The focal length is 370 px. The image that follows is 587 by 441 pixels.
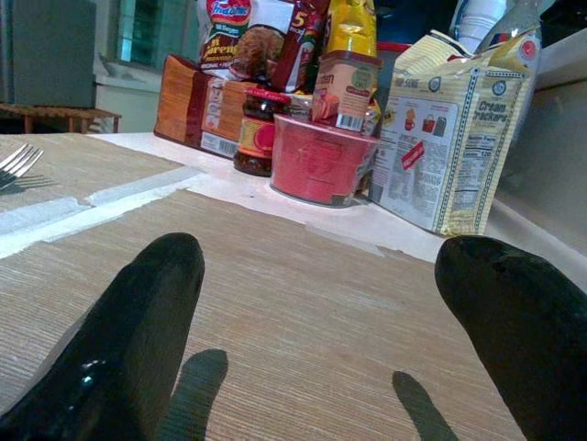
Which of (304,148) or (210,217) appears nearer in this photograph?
(210,217)

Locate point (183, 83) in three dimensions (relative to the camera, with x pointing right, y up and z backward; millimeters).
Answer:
(-161, 195, -545)

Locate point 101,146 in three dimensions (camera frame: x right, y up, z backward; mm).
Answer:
(-225, 80, -431)

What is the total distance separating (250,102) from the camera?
0.473 meters

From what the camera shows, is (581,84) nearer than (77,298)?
No

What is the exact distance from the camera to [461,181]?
39.3 centimetres

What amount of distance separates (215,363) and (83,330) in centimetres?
8.6

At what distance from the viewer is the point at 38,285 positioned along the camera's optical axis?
6.24 inches

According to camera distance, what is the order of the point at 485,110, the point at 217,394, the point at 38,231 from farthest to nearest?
the point at 485,110 → the point at 38,231 → the point at 217,394

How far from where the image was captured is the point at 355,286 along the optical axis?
0.228 metres

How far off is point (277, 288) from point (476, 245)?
0.430ft

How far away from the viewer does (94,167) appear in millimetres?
345

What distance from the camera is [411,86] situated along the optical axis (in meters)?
0.418

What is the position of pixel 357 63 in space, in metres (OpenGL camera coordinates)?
(0.066, 0.152, -0.371)

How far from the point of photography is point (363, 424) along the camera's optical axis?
0.127 meters

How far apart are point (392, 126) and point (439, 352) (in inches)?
13.00

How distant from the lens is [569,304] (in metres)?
0.064

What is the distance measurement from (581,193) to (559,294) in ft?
1.167

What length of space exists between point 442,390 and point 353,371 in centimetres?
3.9

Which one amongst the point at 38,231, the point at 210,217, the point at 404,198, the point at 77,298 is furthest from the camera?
the point at 404,198

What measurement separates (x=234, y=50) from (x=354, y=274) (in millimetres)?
409

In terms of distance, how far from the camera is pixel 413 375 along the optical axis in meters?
0.157

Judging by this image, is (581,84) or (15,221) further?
(581,84)
